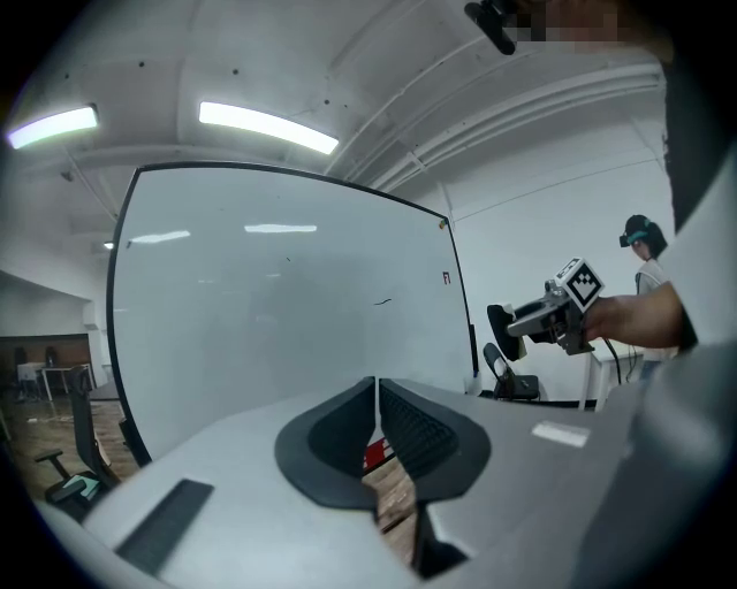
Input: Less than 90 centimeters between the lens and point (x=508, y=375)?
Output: No.
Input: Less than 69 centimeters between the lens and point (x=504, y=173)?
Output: No.
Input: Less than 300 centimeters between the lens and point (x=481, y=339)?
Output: Yes.
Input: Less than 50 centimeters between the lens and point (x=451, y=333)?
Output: No.
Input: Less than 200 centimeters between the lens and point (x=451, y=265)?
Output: Yes.
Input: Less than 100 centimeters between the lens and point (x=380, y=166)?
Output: No.
